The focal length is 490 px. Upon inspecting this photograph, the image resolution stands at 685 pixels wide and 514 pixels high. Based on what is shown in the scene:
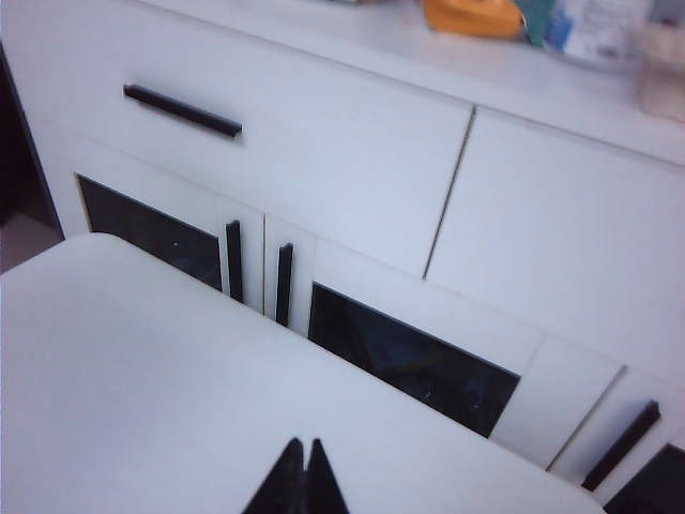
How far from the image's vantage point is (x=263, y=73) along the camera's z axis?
0.46m

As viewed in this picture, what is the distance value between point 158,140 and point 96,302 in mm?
206

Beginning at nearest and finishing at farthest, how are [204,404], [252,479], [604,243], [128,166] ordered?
[604,243] → [252,479] → [204,404] → [128,166]

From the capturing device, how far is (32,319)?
1.805 feet

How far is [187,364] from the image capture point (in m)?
0.53

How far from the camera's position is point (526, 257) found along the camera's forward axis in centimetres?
43.4

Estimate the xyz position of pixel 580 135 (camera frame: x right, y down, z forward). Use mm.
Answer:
(169, -88, 357)

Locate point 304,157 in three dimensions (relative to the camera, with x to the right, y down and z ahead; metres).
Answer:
(-0.045, -0.098, 0.491)

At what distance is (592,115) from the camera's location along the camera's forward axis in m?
0.35

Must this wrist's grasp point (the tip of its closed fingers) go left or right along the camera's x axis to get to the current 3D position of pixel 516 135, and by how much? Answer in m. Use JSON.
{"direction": "right", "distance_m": 0.139}

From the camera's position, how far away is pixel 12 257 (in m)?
1.60

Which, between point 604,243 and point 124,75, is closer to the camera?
point 604,243

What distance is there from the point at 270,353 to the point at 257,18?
34.3 cm

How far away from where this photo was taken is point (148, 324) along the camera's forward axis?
22.26 inches

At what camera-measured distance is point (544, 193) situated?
394mm

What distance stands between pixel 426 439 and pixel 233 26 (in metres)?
0.44

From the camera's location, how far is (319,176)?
0.49 m

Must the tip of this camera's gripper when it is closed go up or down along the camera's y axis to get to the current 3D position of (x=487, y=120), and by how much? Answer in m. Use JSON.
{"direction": "up", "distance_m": 0.143}

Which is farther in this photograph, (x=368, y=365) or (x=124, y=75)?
(x=368, y=365)

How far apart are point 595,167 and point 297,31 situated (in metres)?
0.27

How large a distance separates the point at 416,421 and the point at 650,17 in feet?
1.37

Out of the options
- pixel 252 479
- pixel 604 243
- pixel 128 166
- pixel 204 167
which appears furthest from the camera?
pixel 128 166

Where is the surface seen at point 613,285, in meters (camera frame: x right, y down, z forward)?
(0.222, 0.025, 0.410)

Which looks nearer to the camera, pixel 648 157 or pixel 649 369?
pixel 648 157

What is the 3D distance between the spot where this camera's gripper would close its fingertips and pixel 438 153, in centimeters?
35.6

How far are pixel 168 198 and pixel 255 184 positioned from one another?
15.8 cm

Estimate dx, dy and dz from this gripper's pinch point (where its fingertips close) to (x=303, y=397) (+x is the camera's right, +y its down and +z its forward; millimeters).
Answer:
(-39, 114, 420)
